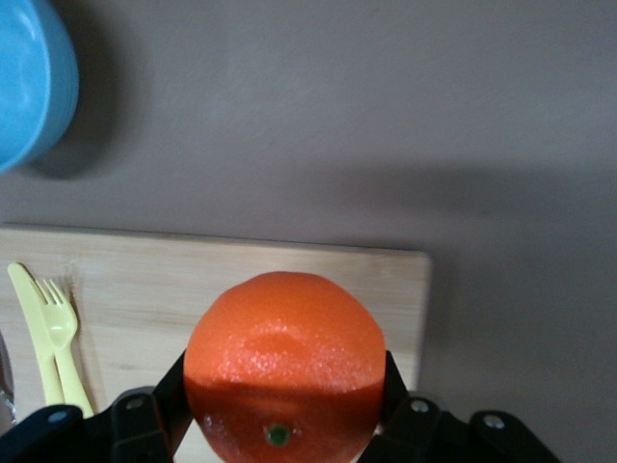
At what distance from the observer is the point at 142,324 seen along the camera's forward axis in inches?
11.09

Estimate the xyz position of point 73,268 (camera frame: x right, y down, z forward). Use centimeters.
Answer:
(-17.7, 2.4, 27.6)

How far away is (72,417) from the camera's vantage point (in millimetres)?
102

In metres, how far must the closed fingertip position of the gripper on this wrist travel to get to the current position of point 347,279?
0.104

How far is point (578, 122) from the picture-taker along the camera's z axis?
231 mm

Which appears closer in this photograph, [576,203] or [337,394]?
[337,394]

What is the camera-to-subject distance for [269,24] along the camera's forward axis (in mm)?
236

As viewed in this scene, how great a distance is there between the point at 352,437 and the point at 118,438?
7.0 centimetres

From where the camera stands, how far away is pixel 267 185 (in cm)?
26.0

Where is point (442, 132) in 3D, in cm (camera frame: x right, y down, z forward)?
(8.5, -6.7, 24.1)

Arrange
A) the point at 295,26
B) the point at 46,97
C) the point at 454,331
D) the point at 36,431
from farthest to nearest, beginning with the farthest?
the point at 454,331, the point at 295,26, the point at 46,97, the point at 36,431

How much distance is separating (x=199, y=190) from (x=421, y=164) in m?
0.155

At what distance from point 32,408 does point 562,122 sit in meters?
0.460

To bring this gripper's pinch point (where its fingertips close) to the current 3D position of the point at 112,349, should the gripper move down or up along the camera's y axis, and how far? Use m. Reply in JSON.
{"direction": "down", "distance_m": 0.027}

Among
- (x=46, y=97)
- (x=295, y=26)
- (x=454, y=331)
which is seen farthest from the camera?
(x=454, y=331)

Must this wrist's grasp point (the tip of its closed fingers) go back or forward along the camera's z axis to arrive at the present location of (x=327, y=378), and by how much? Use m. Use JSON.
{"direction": "back", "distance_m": 0.048}

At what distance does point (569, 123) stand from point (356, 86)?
0.136m

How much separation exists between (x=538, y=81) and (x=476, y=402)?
230 millimetres

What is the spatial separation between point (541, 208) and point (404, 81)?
0.405ft

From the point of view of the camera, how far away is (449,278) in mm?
263

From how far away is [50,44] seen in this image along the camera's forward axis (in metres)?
0.204

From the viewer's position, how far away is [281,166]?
0.840 feet

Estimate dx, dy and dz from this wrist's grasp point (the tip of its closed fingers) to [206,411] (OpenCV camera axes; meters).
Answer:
(-0.024, -0.005, -0.043)

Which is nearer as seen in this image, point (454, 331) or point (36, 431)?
point (36, 431)

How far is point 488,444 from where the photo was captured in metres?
0.094

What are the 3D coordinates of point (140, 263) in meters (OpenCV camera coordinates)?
(-0.124, 0.020, 0.270)

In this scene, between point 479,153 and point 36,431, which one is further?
point 479,153
